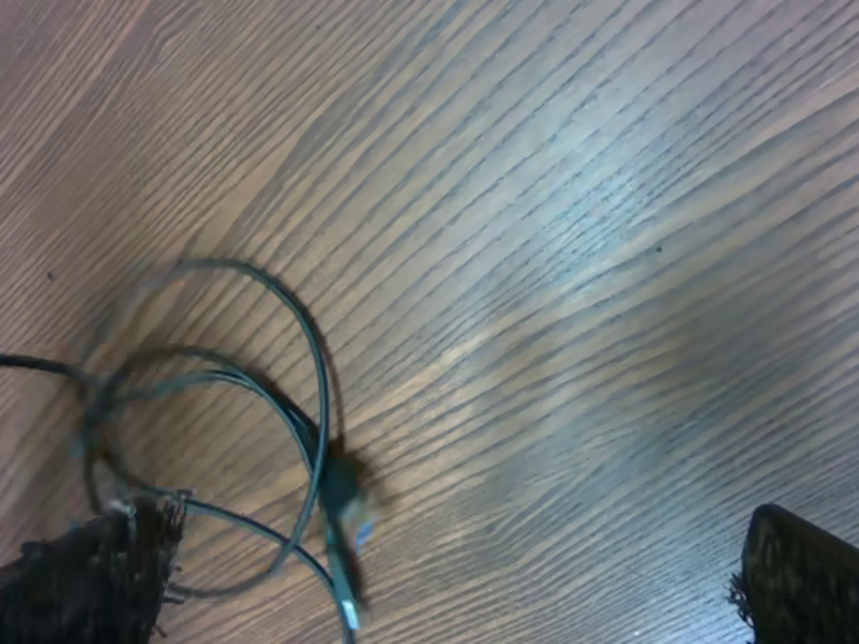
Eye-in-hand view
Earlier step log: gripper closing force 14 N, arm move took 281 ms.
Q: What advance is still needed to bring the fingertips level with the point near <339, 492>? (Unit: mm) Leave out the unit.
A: 144
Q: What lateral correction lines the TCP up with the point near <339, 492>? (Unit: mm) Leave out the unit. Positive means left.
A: 61
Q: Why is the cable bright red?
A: It isn't red, it's dark, nearly black.
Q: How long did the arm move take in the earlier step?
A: The arm move took 281 ms.
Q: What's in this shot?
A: A thin dark cable lies in loose loops on a brown wood-grain surface, with dark gripper fingertips showing at the bottom corners.
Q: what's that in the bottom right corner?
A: A dark gripper fingertip
